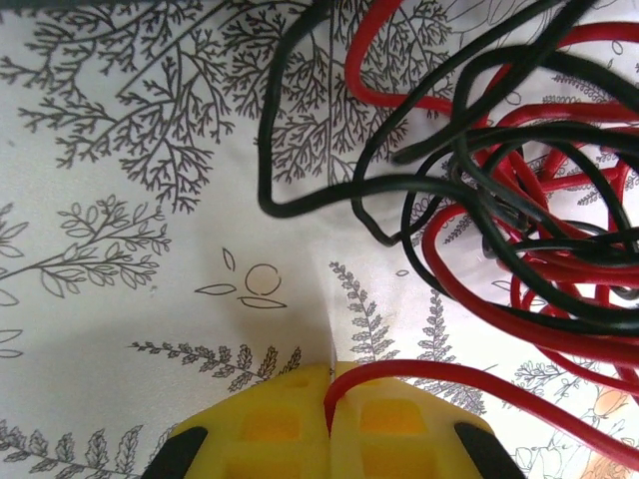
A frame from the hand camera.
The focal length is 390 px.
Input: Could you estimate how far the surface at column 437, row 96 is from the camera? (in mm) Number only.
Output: 85
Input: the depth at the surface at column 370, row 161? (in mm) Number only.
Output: 83
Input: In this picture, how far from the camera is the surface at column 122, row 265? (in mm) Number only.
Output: 72
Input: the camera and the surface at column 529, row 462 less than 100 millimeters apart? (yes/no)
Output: No
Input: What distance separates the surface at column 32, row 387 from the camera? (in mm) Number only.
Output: 72
